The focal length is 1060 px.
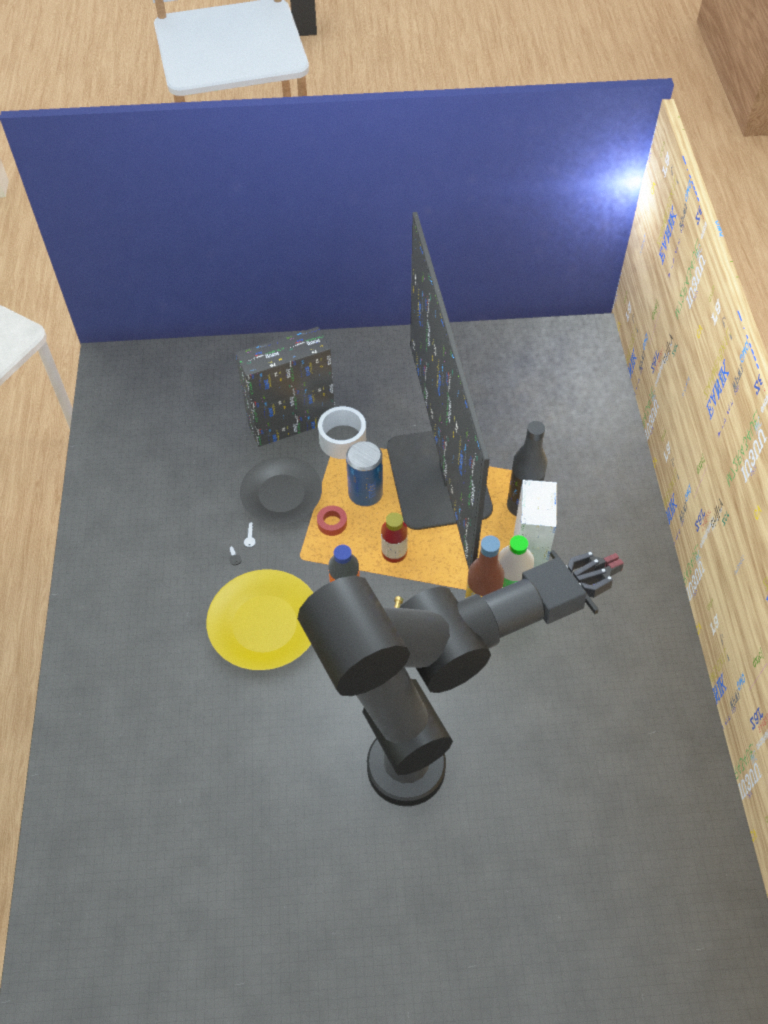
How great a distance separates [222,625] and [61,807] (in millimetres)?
390

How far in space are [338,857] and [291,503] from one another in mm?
663

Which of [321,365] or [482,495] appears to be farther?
[321,365]

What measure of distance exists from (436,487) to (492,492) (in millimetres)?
107

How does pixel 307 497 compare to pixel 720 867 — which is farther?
pixel 307 497

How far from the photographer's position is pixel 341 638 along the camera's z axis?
118.8 centimetres

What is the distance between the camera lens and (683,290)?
179.1 centimetres

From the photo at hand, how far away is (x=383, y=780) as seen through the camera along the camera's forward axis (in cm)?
164.8

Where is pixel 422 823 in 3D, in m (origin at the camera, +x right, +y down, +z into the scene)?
(0.060, 0.485, 1.645)

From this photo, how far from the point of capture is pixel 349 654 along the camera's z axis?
1.177 meters

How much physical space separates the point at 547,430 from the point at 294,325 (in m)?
0.593

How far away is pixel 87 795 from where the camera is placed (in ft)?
5.495

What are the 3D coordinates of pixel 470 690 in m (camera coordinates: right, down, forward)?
(0.145, 0.299, 1.770)

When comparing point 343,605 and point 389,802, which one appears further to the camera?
point 389,802

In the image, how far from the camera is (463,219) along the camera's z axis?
2.049 meters

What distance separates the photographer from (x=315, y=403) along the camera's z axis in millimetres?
2027

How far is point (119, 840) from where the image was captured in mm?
1635
